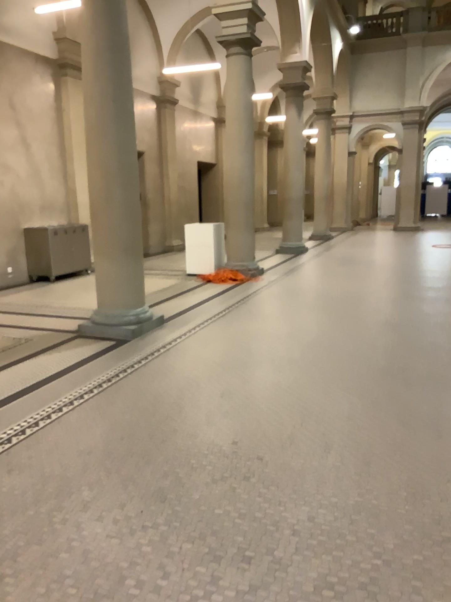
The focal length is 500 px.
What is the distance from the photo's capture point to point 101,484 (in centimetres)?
269

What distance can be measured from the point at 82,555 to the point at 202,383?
6.85 ft

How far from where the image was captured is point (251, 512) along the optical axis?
2.43 m

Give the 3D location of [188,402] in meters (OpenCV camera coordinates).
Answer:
(-0.28, 0.81, 3.80)

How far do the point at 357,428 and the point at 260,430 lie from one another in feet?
2.06

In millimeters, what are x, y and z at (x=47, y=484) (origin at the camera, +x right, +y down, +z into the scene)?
(-953, 1020, 2709)

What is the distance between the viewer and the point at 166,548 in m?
2.20

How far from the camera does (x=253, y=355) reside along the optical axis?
191 inches

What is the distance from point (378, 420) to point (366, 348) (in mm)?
1618

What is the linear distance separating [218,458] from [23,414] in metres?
1.55

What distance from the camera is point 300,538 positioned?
88.2 inches

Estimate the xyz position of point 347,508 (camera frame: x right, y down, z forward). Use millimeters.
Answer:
(597, 1035, 2447)

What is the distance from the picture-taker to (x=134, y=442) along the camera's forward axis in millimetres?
3168

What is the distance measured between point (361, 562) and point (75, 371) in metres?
3.07

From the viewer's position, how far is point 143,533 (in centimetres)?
229

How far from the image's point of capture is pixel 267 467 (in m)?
2.83

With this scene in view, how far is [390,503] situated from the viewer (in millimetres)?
2477
